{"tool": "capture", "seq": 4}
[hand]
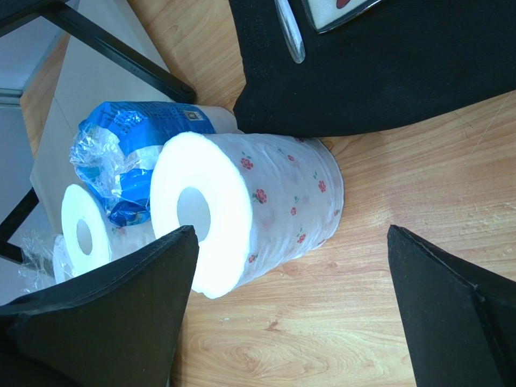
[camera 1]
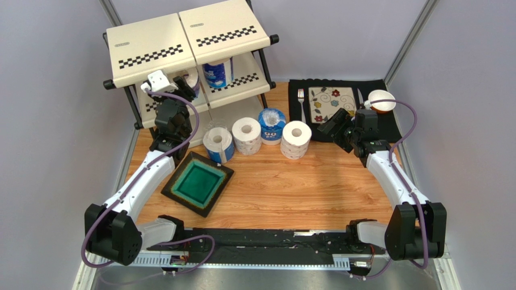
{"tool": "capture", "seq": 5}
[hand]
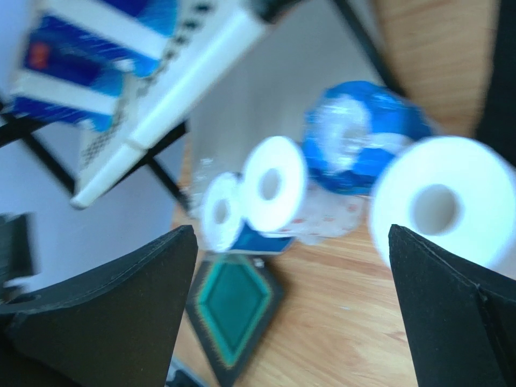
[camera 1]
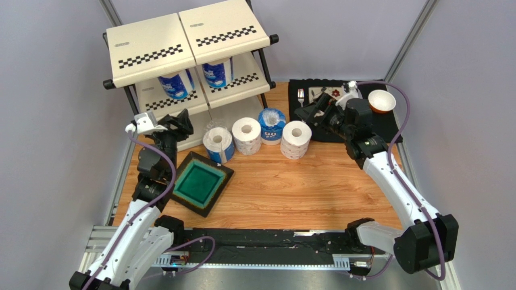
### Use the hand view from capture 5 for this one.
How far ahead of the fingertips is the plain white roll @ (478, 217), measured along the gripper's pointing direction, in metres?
0.051

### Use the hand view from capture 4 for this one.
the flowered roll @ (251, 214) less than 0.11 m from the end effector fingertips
Yes.

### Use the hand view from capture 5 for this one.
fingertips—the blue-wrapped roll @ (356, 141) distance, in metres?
0.175

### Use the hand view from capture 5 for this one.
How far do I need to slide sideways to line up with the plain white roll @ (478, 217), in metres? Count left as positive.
-0.124

